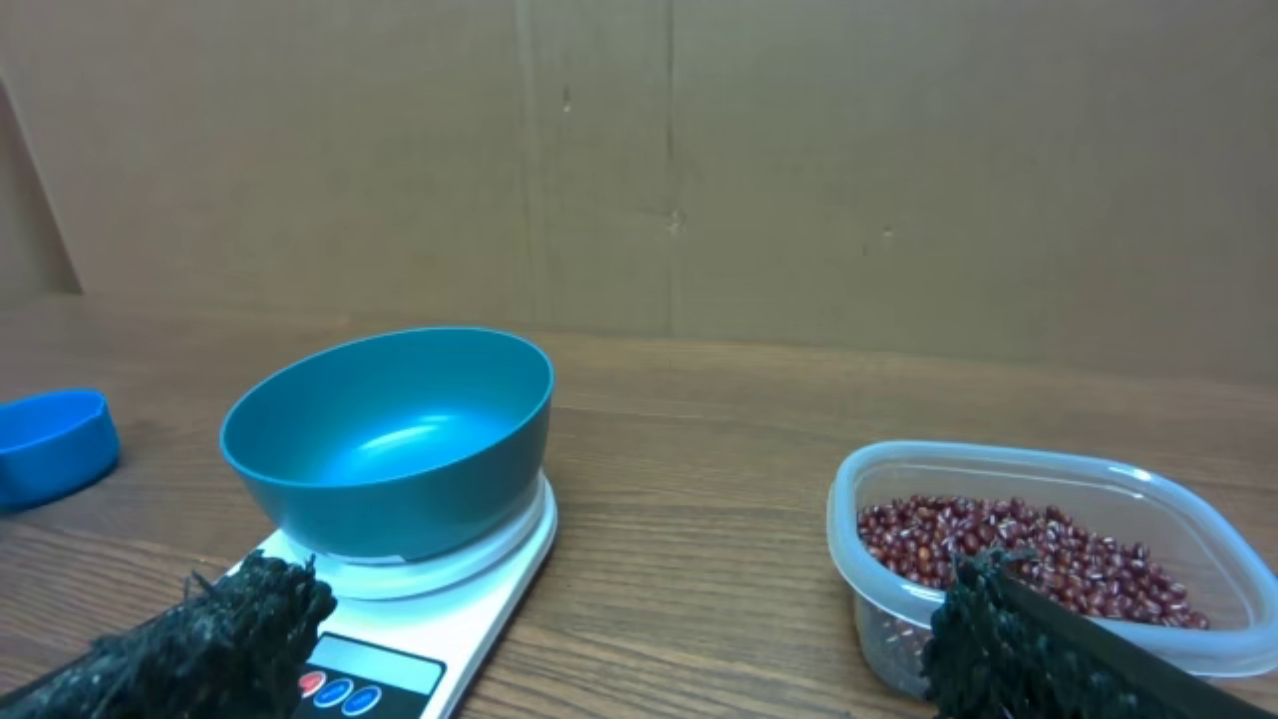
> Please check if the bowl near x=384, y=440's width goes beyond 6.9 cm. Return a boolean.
True
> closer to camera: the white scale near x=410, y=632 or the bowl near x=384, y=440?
white scale
